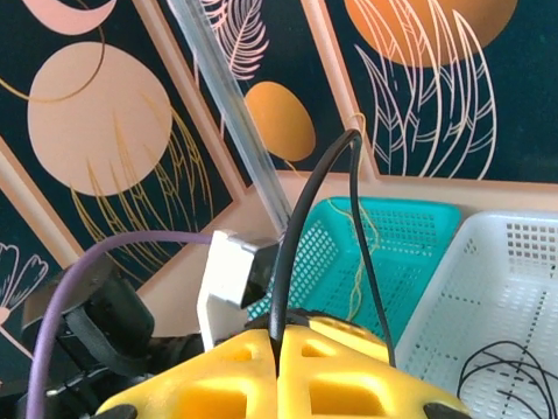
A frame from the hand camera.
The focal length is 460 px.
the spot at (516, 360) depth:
59 centimetres
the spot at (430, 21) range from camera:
61 centimetres
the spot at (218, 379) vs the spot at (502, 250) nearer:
the spot at (218, 379)
